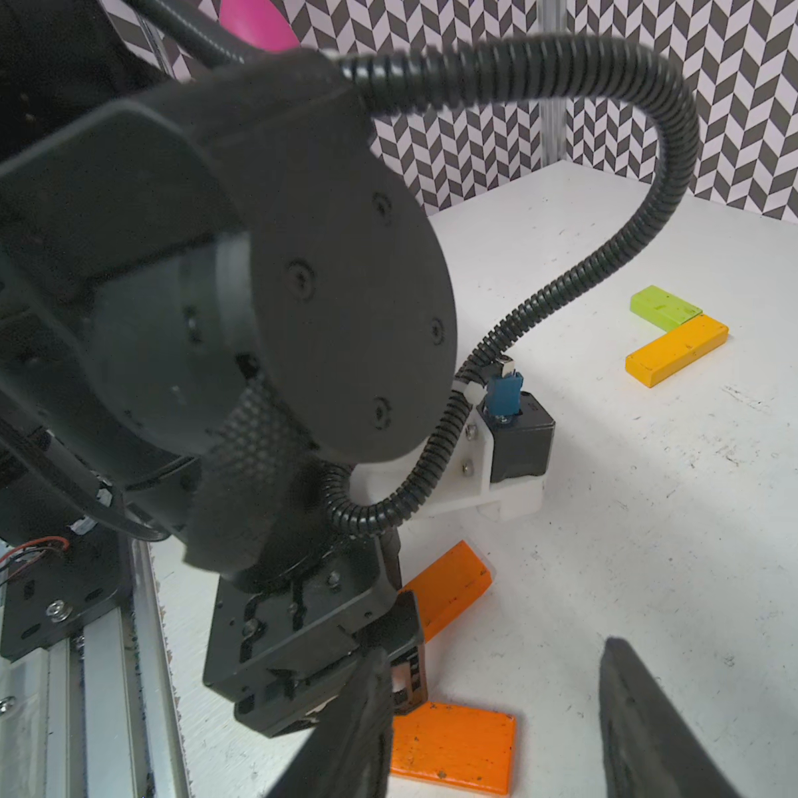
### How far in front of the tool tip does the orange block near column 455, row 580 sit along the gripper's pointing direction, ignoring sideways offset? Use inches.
Approximately 5.0 in.

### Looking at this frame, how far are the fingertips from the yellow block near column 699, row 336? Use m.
Approximately 0.366 m.

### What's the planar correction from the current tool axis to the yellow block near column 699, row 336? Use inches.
Right: 7.7 in, then down: 1.1 in.

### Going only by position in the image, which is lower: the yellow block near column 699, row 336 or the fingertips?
The fingertips.

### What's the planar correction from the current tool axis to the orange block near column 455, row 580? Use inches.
Left: 0.3 in, then down: 4.1 in.

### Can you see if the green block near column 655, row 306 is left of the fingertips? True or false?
False.

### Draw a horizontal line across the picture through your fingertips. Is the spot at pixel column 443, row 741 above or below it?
Below.

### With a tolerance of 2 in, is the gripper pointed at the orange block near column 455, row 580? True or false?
False.

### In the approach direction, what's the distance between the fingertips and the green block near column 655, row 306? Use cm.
Approximately 35.5 cm.

